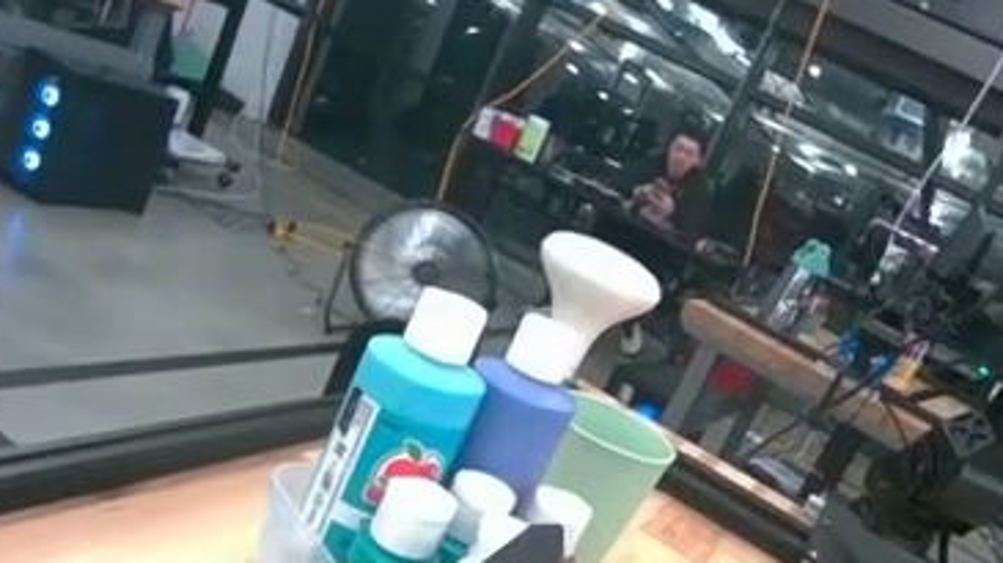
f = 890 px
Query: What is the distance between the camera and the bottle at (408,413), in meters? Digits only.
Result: 0.337
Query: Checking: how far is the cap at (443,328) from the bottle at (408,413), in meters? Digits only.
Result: 0.035
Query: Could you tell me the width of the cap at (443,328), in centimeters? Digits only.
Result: 2.6
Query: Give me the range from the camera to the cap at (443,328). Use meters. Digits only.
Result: 0.342
